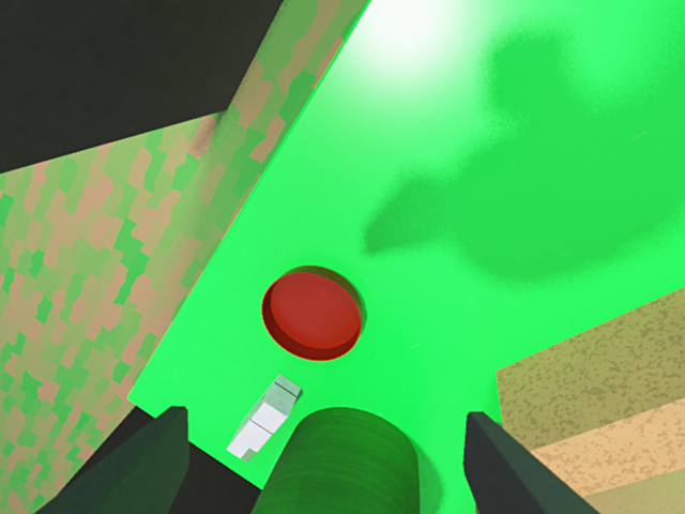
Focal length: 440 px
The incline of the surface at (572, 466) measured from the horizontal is 0 deg.
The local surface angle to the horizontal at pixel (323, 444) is 86 deg.
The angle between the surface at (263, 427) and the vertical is 90 deg.
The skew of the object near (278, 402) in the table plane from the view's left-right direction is 57 deg.
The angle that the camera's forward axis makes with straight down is 28 deg.
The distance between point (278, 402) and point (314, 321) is 0.065 metres.
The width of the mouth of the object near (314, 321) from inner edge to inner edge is 0.066 metres.
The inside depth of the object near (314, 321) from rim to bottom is 0.011 metres.
